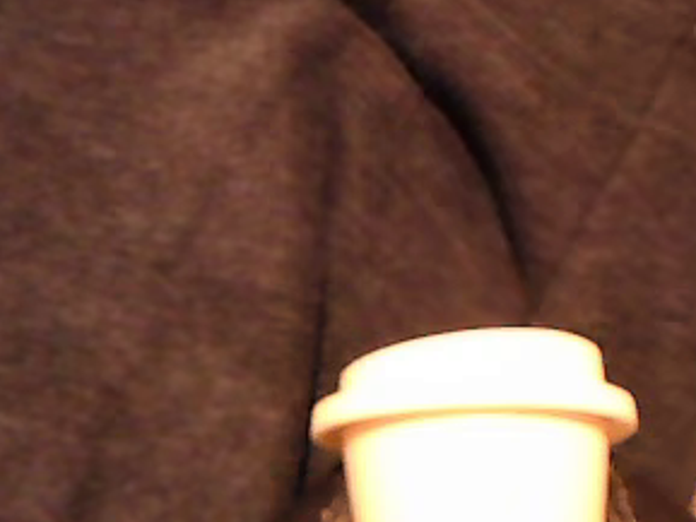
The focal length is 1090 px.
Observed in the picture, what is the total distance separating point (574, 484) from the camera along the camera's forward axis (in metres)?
0.11

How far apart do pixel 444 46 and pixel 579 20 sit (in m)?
0.03

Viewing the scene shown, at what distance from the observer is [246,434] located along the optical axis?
19.7 cm

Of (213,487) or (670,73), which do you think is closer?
(213,487)

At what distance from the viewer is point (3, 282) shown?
0.21 metres

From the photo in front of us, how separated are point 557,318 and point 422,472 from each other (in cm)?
10.6

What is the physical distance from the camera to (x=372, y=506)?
0.11m

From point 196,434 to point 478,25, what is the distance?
105 mm

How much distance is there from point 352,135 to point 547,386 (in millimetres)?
124

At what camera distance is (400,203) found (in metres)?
0.21

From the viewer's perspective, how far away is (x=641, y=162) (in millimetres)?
222

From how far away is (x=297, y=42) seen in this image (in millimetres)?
230

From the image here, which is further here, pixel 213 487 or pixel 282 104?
pixel 282 104

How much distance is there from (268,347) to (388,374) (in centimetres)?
9.5

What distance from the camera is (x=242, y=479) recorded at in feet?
0.64

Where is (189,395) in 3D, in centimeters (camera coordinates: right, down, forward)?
(-2.9, 2.4, 20.1)

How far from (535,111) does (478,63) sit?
0.053 feet

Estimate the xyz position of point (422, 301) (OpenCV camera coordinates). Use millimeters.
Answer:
(14, 8, 207)

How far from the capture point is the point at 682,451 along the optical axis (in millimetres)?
198

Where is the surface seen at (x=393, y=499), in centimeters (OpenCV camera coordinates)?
(0.5, 2.3, 10.7)
